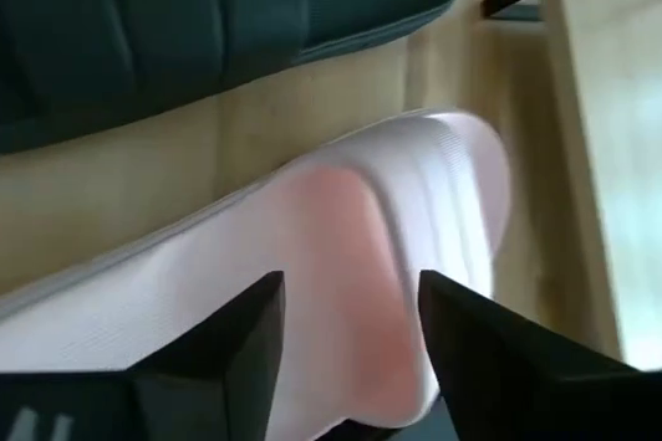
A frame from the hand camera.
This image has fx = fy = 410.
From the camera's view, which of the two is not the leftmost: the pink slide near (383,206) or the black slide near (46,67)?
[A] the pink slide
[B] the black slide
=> [A] the pink slide
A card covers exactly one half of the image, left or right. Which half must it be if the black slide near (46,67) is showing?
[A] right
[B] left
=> [A] right
